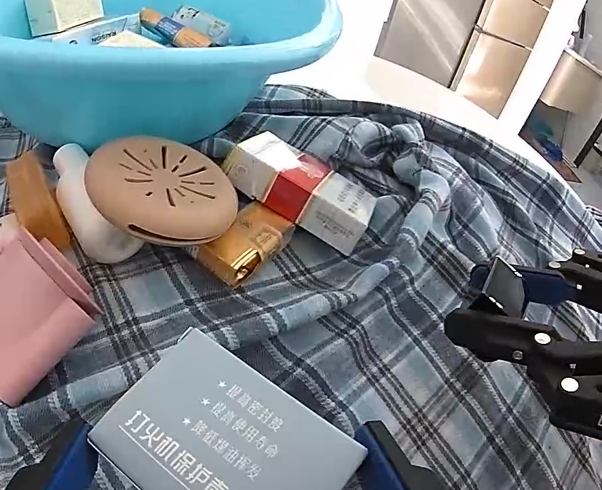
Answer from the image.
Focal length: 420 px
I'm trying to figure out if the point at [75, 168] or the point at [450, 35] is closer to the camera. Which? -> The point at [75, 168] is closer to the camera.
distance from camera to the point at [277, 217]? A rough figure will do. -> Roughly 24 cm from the viewpoint.
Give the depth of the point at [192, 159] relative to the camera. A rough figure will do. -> 23 cm or so.
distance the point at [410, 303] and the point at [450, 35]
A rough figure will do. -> Straight line: 174 cm.
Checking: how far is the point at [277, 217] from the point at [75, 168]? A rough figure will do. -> They're about 12 cm apart.
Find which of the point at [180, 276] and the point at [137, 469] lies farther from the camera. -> The point at [180, 276].
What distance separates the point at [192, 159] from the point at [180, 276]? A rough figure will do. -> ~7 cm
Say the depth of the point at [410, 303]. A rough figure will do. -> Around 25 cm.
